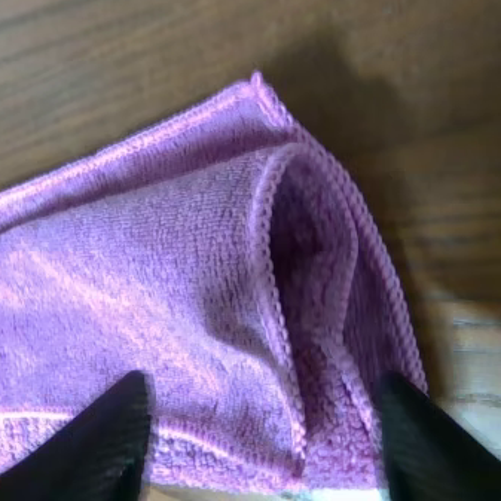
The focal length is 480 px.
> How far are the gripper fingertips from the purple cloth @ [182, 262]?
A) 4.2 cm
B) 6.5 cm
A
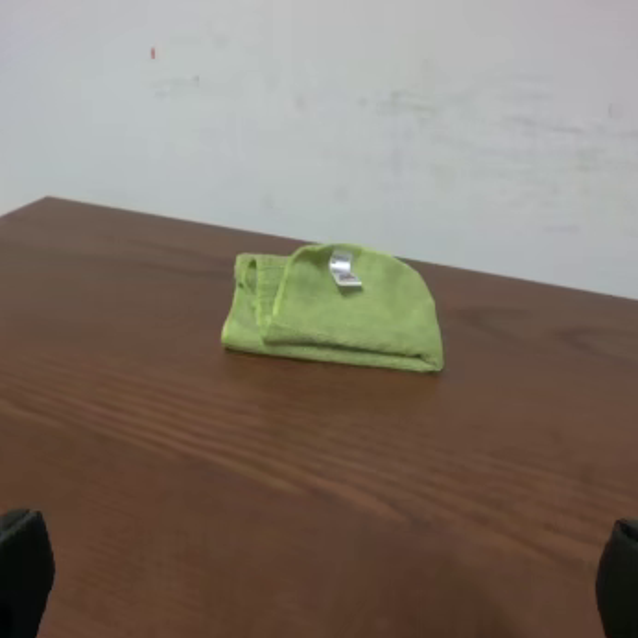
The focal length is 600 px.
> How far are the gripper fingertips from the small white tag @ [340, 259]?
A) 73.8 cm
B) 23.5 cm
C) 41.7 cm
C
